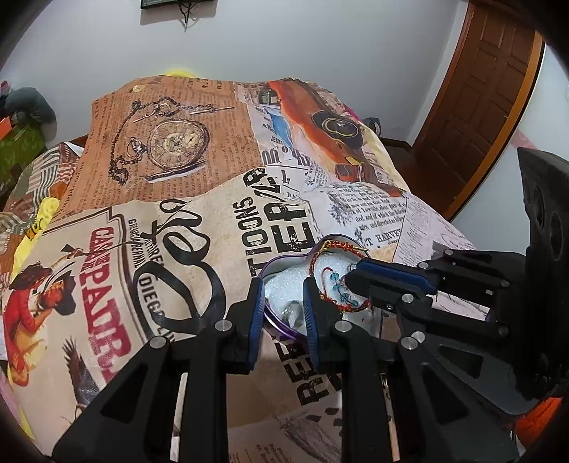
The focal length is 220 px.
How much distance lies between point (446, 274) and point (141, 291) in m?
0.23

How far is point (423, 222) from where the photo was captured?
0.889ft

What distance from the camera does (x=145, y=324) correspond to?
0.461ft

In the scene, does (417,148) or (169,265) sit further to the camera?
(417,148)

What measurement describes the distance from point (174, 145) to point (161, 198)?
0.408 ft

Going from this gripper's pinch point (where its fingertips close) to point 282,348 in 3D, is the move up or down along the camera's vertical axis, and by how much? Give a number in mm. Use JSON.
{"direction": "down", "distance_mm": 52}

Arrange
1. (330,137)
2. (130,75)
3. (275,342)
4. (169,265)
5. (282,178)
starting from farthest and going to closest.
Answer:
(130,75), (330,137), (282,178), (169,265), (275,342)

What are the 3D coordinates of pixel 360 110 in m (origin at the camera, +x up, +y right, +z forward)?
(0.939, 0.596, 1.463)

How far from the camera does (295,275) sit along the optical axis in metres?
0.16

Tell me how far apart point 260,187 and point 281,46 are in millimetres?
1211

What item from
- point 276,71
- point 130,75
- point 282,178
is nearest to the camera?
point 282,178

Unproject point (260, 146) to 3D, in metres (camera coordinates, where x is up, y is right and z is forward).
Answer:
(0.153, -0.045, 0.381)

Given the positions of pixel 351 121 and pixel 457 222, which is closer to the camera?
pixel 351 121

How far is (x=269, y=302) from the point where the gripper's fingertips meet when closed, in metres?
0.02

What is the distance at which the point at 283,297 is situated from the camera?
151mm

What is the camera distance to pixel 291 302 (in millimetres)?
149

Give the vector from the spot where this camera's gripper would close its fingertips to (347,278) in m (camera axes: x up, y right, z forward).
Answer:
(0.002, 0.043, 0.011)

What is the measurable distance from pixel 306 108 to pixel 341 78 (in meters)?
1.00

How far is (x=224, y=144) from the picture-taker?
0.38 metres

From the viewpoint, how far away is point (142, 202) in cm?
29.0

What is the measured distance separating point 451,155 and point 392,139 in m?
0.61

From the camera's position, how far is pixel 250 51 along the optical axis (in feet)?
3.02

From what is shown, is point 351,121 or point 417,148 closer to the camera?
point 351,121

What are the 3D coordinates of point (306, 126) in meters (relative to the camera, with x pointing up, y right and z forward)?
(0.270, 0.057, 0.525)

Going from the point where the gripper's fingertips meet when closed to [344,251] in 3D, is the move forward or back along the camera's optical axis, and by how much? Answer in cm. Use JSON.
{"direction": "forward", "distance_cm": 5.0}

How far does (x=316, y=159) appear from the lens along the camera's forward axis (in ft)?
1.47

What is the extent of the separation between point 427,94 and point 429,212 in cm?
198.8
